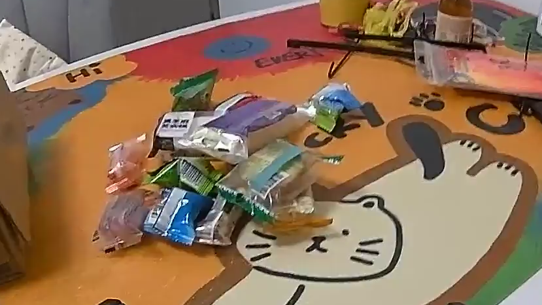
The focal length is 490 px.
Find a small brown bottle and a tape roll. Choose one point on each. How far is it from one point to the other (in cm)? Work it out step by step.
Small brown bottle: pixel (457, 7), depth ≈ 60.0 cm
Tape roll: pixel (344, 4), depth ≈ 69.0 cm
Gap in the image plane ≈ 14.6 cm
Depth gap = 69.0 − 60.0 = 9.0 cm
Straight-line distance = √(gap in the image plane² + depth gap²) = √(14.6² + 9.0²) = 17.2 cm
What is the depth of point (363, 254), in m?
0.346
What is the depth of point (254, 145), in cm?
40.4
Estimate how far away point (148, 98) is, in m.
0.562
